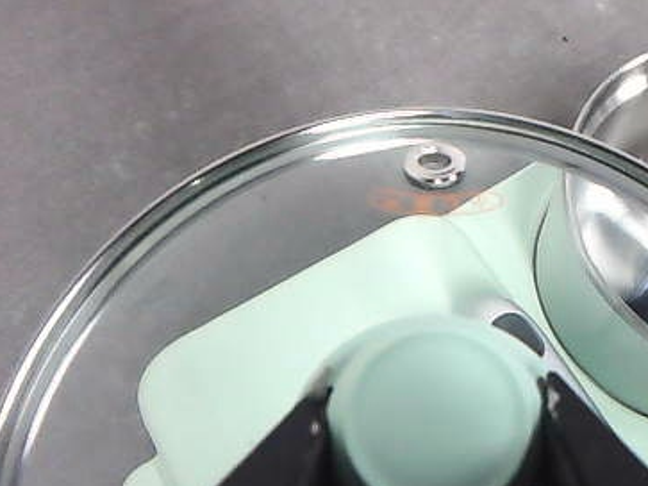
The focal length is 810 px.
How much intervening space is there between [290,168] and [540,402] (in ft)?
0.28

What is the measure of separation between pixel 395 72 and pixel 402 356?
42.4 centimetres

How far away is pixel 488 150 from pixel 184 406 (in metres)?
0.22

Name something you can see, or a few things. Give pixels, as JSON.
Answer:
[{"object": "glass lid", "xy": [211, 320]}]

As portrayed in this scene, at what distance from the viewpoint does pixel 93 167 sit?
0.50m

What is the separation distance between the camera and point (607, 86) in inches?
12.92

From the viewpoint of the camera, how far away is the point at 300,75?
1.698ft

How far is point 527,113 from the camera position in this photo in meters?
0.49

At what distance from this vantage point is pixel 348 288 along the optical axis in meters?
0.36

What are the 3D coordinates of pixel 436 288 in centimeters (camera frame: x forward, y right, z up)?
(36.1, 5.0, -2.1)

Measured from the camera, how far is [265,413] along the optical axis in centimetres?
34.5

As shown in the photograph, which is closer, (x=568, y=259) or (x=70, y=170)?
(x=568, y=259)

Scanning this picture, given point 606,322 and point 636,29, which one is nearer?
point 606,322

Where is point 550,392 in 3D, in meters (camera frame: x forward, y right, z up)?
(0.110, 0.031, -0.021)

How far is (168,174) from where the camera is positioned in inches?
19.56

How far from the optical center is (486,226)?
40.6cm

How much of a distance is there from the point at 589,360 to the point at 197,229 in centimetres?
24.4

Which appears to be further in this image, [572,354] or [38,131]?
[38,131]
